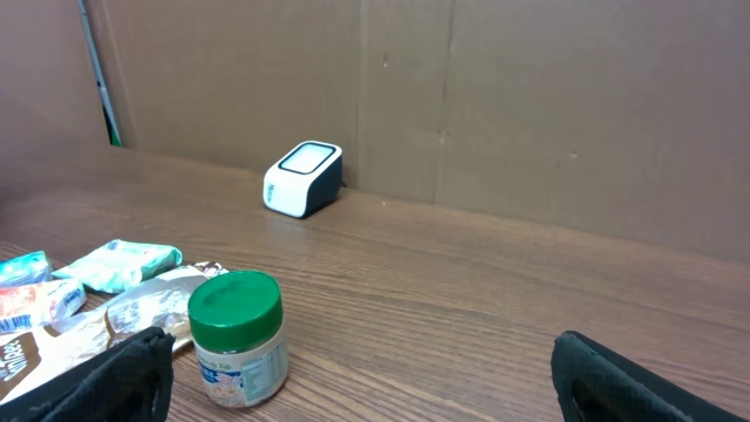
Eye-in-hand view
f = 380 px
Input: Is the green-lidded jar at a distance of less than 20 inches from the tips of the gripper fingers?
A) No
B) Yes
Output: B)
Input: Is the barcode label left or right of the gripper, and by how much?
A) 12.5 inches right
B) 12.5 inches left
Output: B)
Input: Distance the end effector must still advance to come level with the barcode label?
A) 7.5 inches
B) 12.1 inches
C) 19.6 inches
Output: A)
